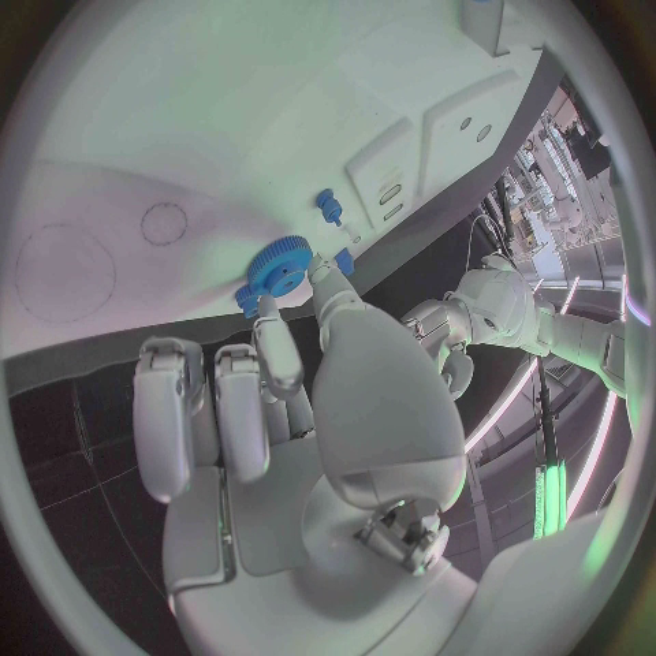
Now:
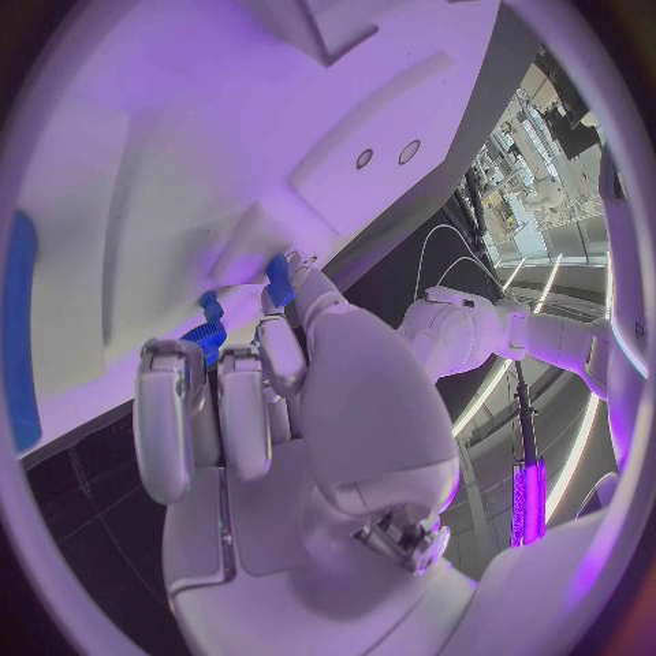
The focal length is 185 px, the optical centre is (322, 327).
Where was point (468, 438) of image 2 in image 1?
[477, 457]
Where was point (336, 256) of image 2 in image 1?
[402, 223]
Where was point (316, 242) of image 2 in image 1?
[407, 190]
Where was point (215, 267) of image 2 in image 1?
[355, 158]
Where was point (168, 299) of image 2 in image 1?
[309, 164]
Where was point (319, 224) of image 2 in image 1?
[417, 171]
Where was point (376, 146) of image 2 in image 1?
[471, 118]
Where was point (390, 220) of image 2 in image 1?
[443, 203]
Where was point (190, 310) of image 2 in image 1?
[306, 202]
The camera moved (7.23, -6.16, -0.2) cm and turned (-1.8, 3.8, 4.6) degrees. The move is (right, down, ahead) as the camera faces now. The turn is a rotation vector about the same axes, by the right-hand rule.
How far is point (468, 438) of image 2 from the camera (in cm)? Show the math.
In image 1: (477, 457)
Lens distortion: too large to triangulate
Depth ≈ 234.2 cm
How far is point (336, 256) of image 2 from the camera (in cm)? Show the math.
In image 1: (402, 223)
Lens distortion: too large to triangulate
Depth ≈ 25.0 cm
